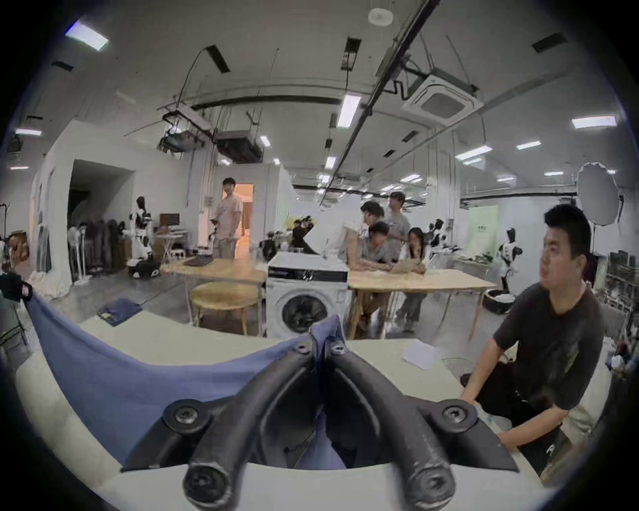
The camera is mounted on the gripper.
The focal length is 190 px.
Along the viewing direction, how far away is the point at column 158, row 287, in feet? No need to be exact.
8 feet

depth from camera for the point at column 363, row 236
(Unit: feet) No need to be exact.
7 feet

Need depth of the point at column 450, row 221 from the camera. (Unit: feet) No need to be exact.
18 feet

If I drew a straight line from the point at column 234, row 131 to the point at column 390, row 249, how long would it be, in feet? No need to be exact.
16 feet

